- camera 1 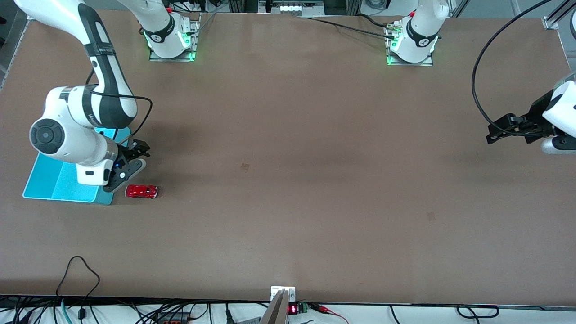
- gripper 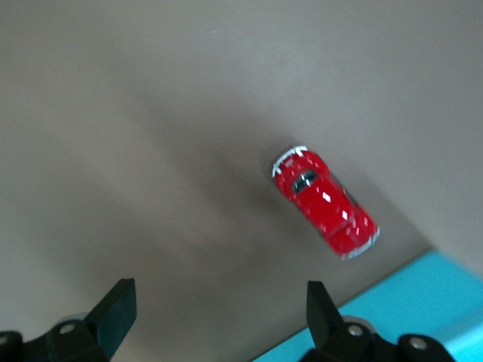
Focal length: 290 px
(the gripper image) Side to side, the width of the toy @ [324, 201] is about 39 mm.
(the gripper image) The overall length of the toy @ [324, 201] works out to 112 mm.
